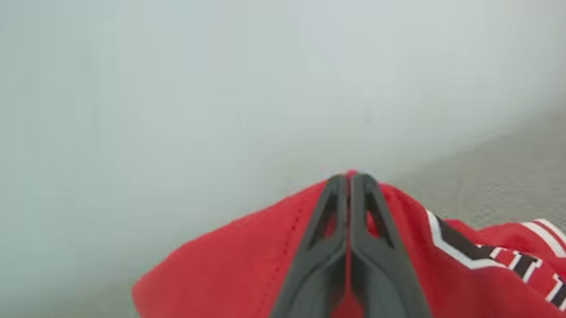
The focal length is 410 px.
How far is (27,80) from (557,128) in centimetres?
47.0

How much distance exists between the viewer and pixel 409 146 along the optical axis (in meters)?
0.478

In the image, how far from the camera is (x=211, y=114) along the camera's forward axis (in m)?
0.389

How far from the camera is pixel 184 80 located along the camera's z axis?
14.57 inches

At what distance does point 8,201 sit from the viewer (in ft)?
1.208

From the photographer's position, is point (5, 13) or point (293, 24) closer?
point (5, 13)

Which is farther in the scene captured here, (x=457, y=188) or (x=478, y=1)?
(x=478, y=1)

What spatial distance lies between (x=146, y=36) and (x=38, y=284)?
25.2 centimetres

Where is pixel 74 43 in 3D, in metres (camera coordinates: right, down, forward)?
(-0.162, -0.090, 0.335)

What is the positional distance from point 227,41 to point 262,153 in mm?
116

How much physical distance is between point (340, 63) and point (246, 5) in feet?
0.356

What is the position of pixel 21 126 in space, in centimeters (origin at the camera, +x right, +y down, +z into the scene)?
(-20.8, -2.6, 34.8)

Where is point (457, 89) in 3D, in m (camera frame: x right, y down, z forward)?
(0.207, -0.083, 0.465)

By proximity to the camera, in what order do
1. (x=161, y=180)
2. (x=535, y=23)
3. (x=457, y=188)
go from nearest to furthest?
(x=457, y=188) → (x=161, y=180) → (x=535, y=23)

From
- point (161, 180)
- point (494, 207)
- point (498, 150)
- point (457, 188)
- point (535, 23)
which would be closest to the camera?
point (494, 207)

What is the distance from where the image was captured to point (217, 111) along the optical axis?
390mm

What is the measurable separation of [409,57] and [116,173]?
0.312 meters

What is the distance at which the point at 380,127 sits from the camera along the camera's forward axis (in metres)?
0.454

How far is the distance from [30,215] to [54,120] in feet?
0.296

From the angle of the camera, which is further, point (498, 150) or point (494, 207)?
point (498, 150)

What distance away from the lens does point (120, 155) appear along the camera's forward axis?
381 mm

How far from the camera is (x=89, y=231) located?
401mm

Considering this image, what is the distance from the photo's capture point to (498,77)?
476 mm
